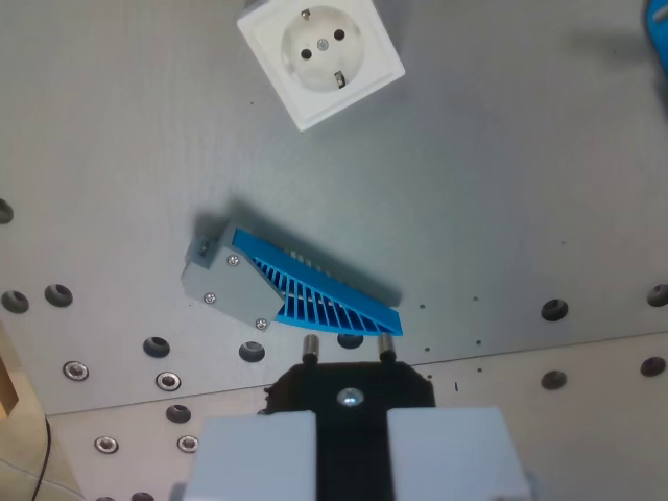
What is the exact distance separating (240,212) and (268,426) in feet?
0.989

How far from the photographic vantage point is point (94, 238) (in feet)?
1.321

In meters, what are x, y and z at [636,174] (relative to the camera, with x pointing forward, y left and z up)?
(0.393, -0.185, 0.055)

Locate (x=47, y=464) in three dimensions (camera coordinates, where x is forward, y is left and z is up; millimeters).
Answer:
(1727, 777, -543)

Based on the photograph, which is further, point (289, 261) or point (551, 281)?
point (551, 281)

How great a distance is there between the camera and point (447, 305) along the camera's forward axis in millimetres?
432

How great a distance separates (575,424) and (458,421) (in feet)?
1.396

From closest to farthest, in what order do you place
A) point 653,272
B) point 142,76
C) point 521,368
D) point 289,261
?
point 142,76, point 289,261, point 653,272, point 521,368

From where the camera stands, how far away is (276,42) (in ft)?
0.988

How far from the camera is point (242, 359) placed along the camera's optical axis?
449 mm

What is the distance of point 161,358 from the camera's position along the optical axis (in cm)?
44.7

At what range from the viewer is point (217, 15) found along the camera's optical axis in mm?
343

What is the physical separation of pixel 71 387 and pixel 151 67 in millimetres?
239

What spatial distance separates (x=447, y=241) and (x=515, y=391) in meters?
0.137

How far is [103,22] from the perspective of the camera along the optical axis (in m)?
0.344

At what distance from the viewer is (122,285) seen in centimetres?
41.9

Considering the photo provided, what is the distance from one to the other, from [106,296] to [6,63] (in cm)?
15.3

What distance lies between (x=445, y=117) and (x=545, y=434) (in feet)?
0.870

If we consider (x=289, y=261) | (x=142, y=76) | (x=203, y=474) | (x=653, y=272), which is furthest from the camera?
(x=653, y=272)

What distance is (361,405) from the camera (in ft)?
0.371

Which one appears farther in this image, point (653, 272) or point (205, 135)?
point (653, 272)

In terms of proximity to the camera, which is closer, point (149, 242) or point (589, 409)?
point (149, 242)

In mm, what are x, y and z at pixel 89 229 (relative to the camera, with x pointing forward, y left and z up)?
(400, 154, 22)
